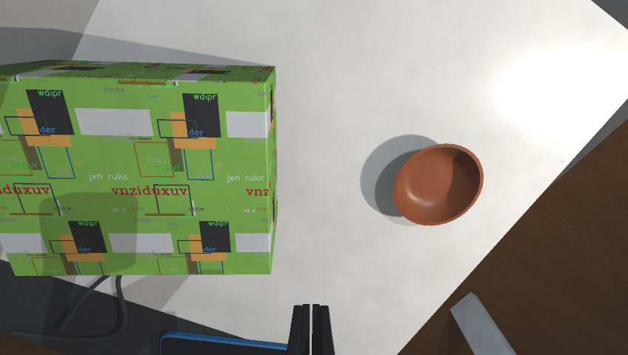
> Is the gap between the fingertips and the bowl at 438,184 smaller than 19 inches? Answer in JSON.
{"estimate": true}
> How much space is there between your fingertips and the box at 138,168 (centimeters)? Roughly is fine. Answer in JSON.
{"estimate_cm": 14}
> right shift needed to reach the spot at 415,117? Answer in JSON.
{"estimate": true}
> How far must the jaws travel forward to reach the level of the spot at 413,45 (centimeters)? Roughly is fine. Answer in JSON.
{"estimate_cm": 19}
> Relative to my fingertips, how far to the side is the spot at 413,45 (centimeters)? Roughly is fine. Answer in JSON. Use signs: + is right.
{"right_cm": 8}
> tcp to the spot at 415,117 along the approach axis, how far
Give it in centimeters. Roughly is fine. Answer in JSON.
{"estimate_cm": 19}
